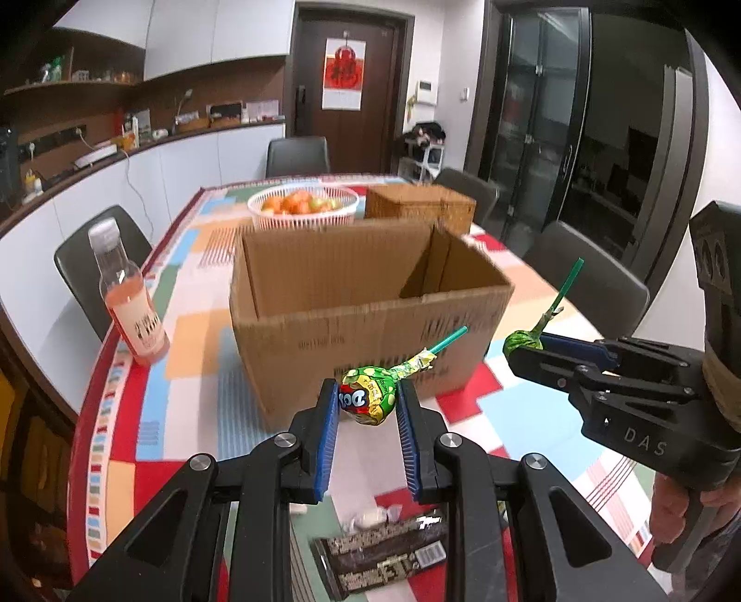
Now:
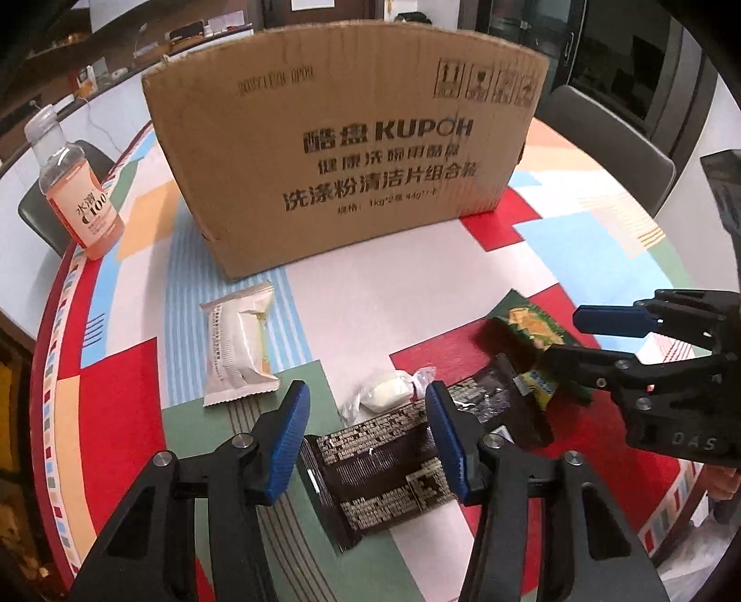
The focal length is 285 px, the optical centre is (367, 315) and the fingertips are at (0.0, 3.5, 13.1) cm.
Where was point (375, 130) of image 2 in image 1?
[379, 363]
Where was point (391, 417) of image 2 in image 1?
[371, 533]
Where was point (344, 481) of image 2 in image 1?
[341, 563]
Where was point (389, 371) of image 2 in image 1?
[373, 507]
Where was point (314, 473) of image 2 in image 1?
[324, 558]
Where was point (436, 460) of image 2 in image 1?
[395, 557]
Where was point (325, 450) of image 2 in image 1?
[332, 547]
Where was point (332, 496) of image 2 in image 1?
[333, 572]
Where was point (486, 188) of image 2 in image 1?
[457, 377]
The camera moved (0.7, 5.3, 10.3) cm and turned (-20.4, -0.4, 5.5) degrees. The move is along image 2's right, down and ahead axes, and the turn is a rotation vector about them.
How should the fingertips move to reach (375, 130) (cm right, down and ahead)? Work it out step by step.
Same point in image 1: (379, 363)
Lens distortion: too large to triangulate
Depth ≈ 12.7 cm
Right of the camera ≈ 0.4 cm
Down from the camera ≈ -9.7 cm
Offset = (right, down, depth) - fingertips = (0.4, -9.7, 12.7) - (0.0, 3.5, 13.1) = (0.4, -13.2, -0.4) cm
Between the fingers? no
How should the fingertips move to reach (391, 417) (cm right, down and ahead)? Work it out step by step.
Same point in image 1: (371, 533)
Lens distortion: too large to triangulate
Depth ≈ 13.0 cm
Right of the camera ≈ 1.1 cm
Down from the camera ≈ 4.9 cm
Offset = (right, down, depth) - fingertips = (1.1, 4.9, 13.0) - (0.0, 3.5, 13.1) = (1.1, 1.4, -0.1) cm
Between the fingers? maybe
